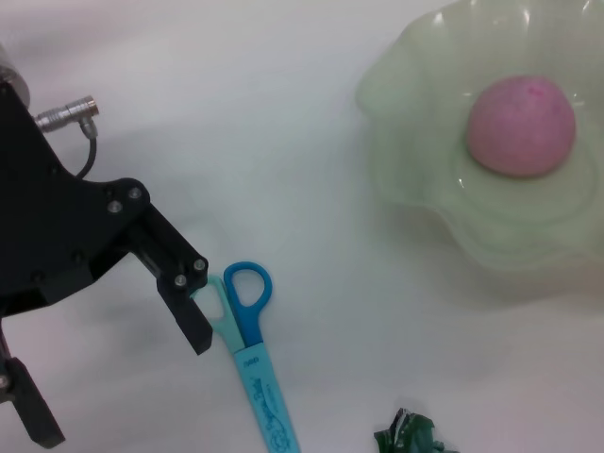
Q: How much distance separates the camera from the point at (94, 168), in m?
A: 0.405 m
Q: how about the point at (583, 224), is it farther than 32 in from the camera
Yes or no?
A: no
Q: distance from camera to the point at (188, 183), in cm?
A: 39.3 cm
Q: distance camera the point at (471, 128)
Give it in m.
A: 0.371 m
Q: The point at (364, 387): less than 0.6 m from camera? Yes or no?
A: yes
